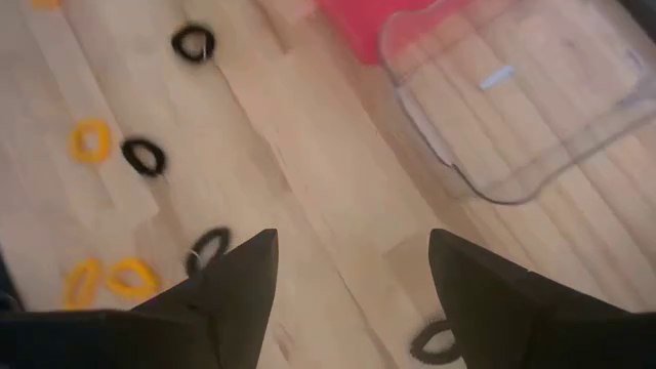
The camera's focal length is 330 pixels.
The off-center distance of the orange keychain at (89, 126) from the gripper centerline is 291 millimetres left.
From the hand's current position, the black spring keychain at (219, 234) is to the left.
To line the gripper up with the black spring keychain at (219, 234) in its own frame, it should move 128 millimetres left and 122 millimetres down.
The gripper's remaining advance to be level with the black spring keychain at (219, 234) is 228 millimetres.
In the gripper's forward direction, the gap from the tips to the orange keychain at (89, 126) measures 293 millimetres.
